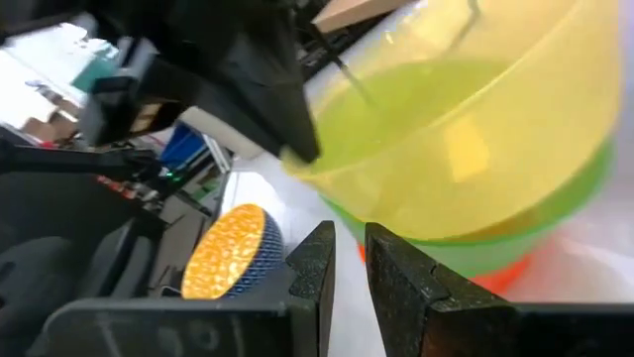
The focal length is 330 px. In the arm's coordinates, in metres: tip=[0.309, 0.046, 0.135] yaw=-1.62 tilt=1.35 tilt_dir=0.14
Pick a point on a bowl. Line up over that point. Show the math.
Bowl: pixel (239, 251)
Spot straight below the gripper: below the image
Offset right in the image ≈ -0.225 m
Offset up in the image ≈ 0.183 m
Image right, in the arm's axes = (cos(yaw), sin(yaw)) = (cos(-1.62), sin(-1.62)) = (-0.049, -0.999)
Image up, in the arm's axes = (-sin(yaw), cos(yaw)) = (0.999, -0.049)
Move = offset right × image right + offset up × image up = -0.225 × (-0.049, -0.999) + 0.183 × (0.999, -0.049) = (0.194, 0.216) m
Target = tip + move = (0.309, 0.046) + (0.194, 0.216) = (0.503, 0.262) m
Distance to move = √(0.194² + 0.216²) = 0.290 m
Lined up to begin with (within 0.02 m)? 0.290 ≥ 0.02, so no
